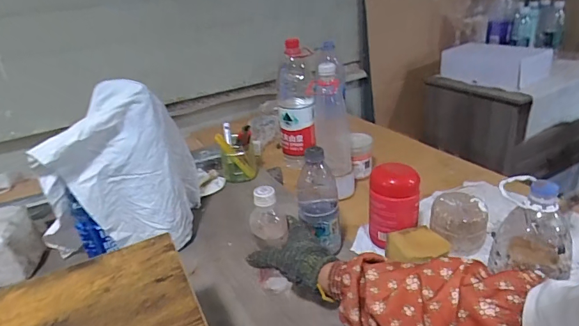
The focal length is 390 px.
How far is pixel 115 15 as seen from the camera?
37.31 inches

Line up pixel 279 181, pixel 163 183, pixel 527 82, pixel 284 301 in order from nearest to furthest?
pixel 284 301, pixel 163 183, pixel 279 181, pixel 527 82

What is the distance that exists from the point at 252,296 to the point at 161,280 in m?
0.231

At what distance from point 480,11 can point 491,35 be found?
0.770 ft

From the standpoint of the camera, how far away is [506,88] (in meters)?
1.365

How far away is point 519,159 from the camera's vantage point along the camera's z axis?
4.490 feet

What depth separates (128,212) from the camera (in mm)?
652

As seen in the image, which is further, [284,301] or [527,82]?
[527,82]

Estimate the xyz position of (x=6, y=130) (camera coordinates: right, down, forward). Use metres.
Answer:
(-0.819, -0.093, 1.127)

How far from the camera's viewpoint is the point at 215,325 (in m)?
0.551

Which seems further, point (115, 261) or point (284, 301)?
point (284, 301)

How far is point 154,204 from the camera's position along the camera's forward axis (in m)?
0.660

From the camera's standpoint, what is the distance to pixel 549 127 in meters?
1.372

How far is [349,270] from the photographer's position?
474mm

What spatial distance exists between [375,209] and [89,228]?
1.537 feet

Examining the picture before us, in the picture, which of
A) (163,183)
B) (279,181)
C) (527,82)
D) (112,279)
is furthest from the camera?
(527,82)

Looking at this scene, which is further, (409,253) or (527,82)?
(527,82)

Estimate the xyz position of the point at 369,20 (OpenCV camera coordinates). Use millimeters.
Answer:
(234, -418, 1143)

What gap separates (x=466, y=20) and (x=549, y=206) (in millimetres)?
1265

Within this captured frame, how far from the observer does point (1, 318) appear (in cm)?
37.3

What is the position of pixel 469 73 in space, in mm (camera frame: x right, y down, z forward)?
(664, -331, 1435)

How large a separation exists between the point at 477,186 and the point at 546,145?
2.605ft

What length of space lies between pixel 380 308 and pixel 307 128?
55.5 cm
